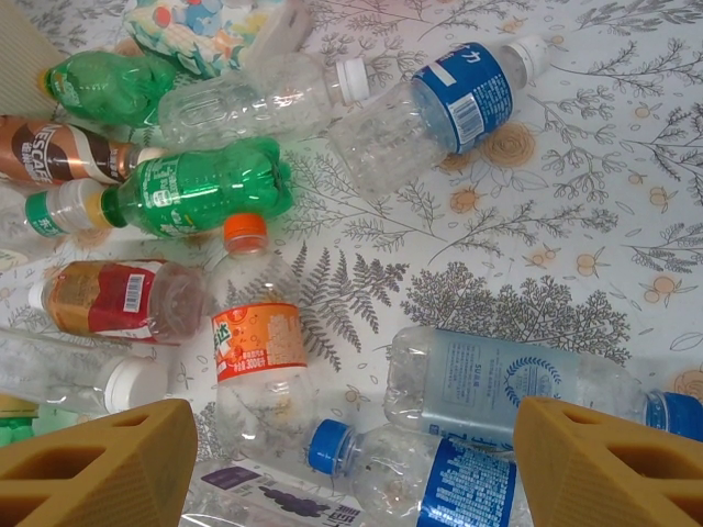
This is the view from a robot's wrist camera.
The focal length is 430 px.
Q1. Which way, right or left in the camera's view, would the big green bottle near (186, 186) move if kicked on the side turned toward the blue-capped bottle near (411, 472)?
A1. Left.

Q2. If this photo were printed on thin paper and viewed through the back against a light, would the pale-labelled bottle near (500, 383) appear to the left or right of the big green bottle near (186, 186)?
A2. Left.

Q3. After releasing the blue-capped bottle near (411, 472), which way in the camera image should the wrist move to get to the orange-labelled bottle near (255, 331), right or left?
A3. Left.

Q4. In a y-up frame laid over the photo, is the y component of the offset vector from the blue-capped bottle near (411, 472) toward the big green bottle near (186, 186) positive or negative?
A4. Positive.

